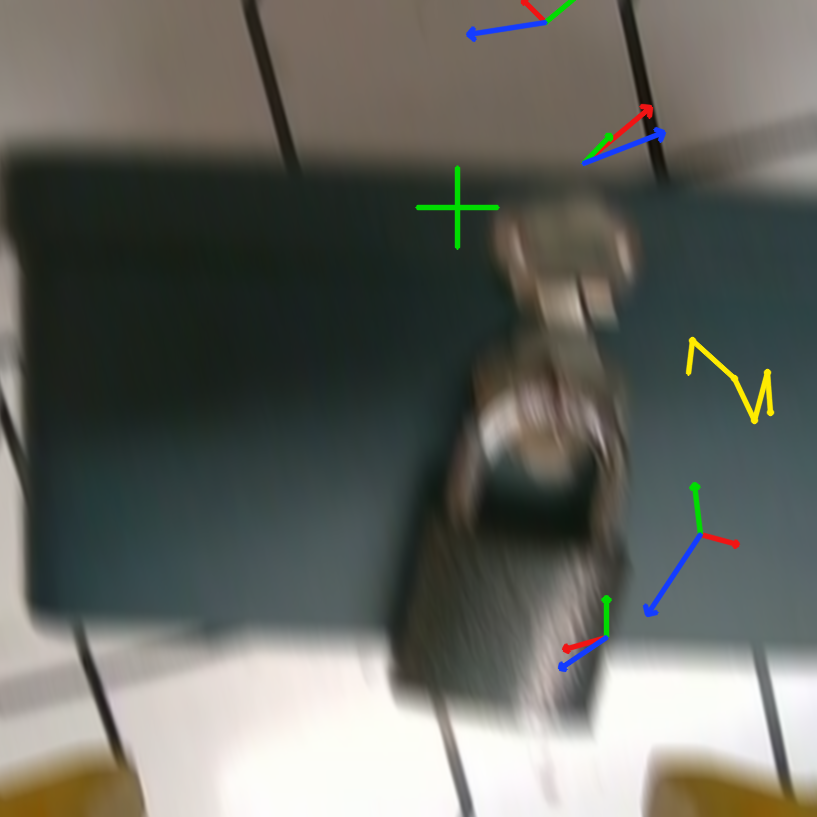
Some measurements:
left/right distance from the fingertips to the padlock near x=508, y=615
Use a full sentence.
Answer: The lateral offset of the padlock near x=508, y=615 from the gripper fingertips is 18 mm to the right.
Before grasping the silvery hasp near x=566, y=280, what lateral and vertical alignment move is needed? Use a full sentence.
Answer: Depth aside, aligning with the silvery hasp near x=566, y=280 needs a move of 26 mm to the right and 37 mm up.
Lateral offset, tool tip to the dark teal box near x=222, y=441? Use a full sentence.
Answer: The arm's lateral step to align the jaws with the dark teal box near x=222, y=441 is 26 mm to the left.
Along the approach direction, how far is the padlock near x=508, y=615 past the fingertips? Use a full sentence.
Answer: The forward offset of the padlock near x=508, y=615 from the gripper's fingertips along the tool axis is 46 mm.
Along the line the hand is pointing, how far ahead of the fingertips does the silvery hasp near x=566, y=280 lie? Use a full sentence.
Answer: Counting only the direction the gripper points, the silvery hasp near x=566, y=280 is ahead of the jaw tips by 65 mm.
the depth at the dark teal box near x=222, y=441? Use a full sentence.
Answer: From the viewpoint of this photo, the dark teal box near x=222, y=441 is 142 mm away.
